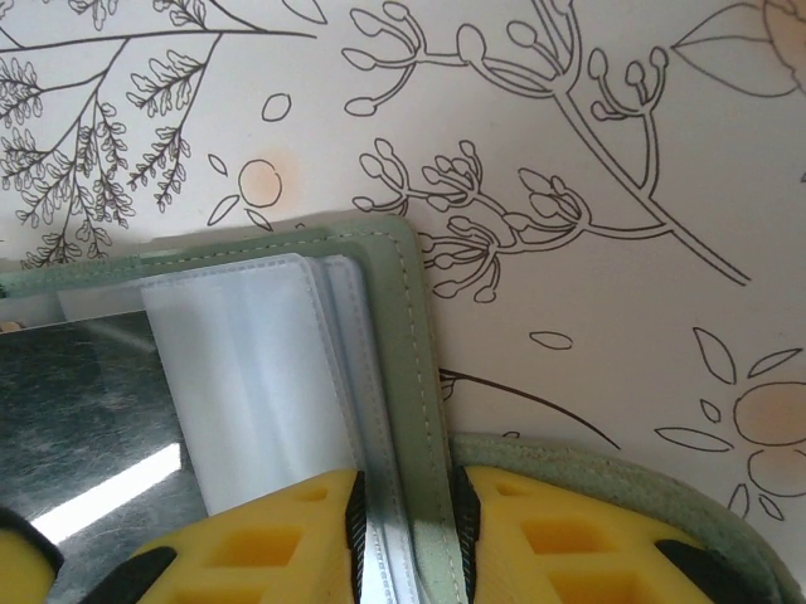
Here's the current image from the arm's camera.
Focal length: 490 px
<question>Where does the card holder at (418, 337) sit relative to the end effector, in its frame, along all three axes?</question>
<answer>right by 0.1 cm, up by 3.0 cm, forward by 0.6 cm</answer>
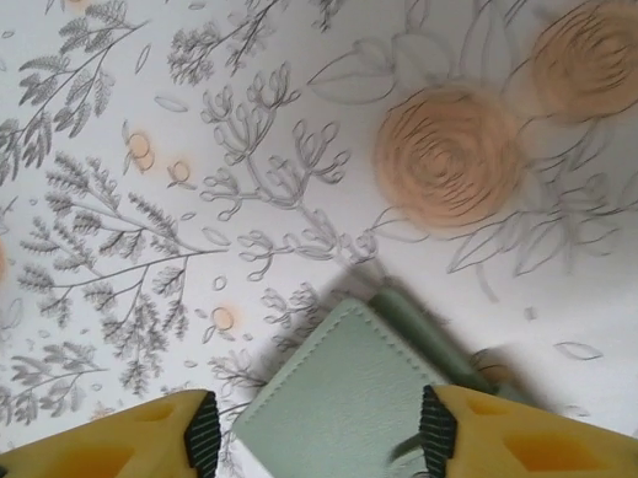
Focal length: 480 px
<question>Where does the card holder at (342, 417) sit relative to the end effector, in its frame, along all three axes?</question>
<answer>right by 0.7 cm, down by 4.2 cm, forward by 3.7 cm</answer>
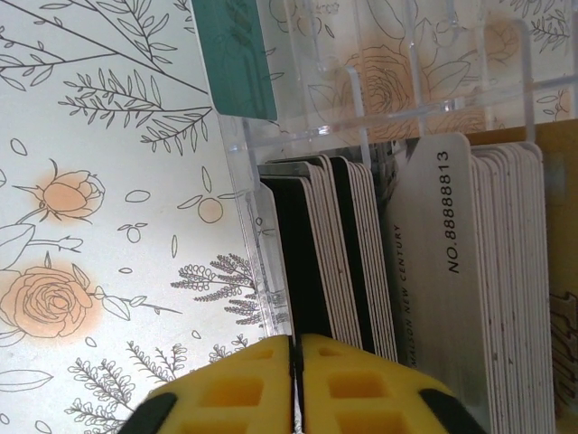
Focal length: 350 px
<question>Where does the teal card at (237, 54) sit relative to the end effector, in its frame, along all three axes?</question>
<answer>left by 1.9 cm, up by 7.1 cm, forward by 5.7 cm</answer>
